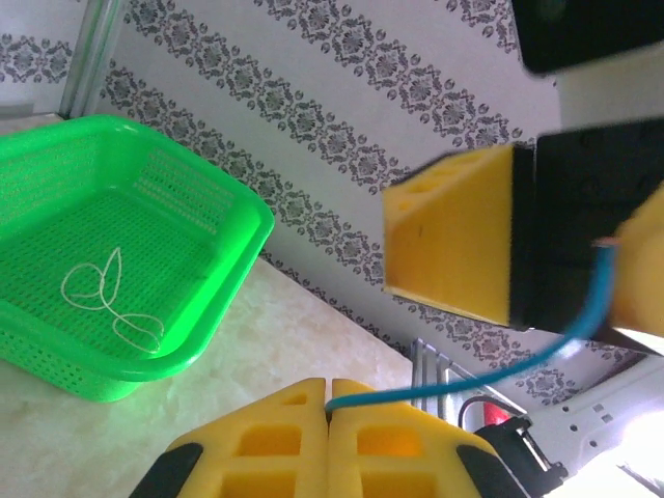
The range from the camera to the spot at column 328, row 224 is 27.4 in.
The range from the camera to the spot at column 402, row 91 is 23.3 in.
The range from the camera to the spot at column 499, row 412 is 26.7 in.
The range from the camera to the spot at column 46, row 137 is 16.7 in.
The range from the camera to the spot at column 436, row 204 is 3.9 in.
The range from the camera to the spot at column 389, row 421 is 2.8 in.
